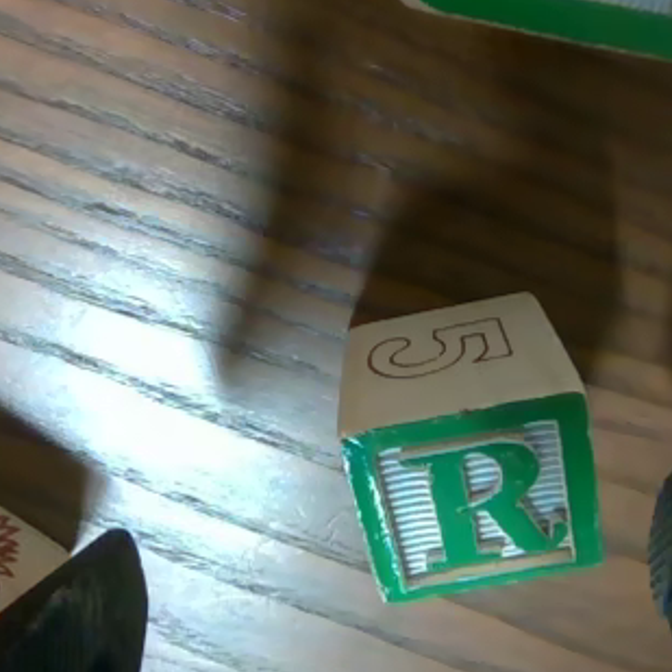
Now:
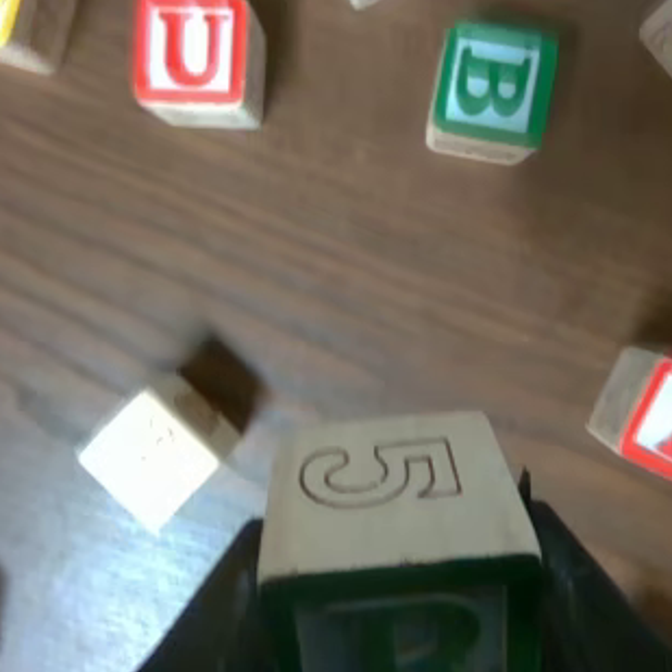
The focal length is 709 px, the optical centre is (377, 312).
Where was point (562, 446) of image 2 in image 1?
[629, 560]
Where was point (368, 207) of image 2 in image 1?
[268, 146]
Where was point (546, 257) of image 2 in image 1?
[648, 250]
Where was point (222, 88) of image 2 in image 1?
out of view
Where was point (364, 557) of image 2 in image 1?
moved
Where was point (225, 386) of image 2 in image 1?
[25, 476]
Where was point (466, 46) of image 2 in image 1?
out of view
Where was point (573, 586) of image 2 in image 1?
on the gripper
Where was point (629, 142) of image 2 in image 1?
out of view
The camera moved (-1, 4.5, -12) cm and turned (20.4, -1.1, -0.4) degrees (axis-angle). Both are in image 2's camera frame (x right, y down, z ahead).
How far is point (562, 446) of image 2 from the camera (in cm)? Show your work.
Same point in image 1: (629, 560)
Lens distortion: small
With the camera's turn undone = (629, 560) rotated by (-20.4, 1.1, 0.4) degrees = (701, 907)
Shift in y = 907 - 446 = 461 px
Pixels from centre = 907 - 312 = 595 px
Depth = (focal length * move down - pixels from centre * move ahead) / shift = (709 * 4.5 - 595 * (-12)) / 461 = (3190.5 - (-7140)) / 461 = 10330.5 / 461 = 22.4 cm
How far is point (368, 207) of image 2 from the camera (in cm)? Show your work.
Same point in image 1: (268, 146)
Lens distortion: small
With the camera's turn undone = (268, 146) rotated by (-20.4, 1.1, 0.4) degrees = (284, 401)
Shift in y = 401 - 207 = 194 px
Pixels from centre = 401 - 312 = 89 px
Depth = (focal length * move down - pixels from centre * move ahead) / shift = (709 * 4.5 - 89 * (-12)) / 194 = (3190.5 - (-1068)) / 194 = 4258.5 / 194 = 22.0 cm
